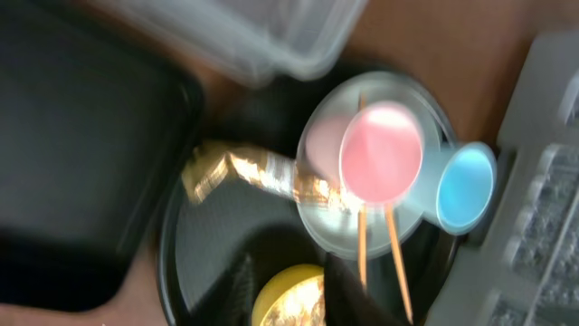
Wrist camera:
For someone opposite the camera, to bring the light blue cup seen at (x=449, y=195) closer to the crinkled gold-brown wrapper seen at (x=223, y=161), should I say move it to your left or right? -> right
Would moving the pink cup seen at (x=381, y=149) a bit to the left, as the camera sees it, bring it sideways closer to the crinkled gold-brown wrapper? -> yes
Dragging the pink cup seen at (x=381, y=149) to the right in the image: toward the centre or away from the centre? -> away from the centre
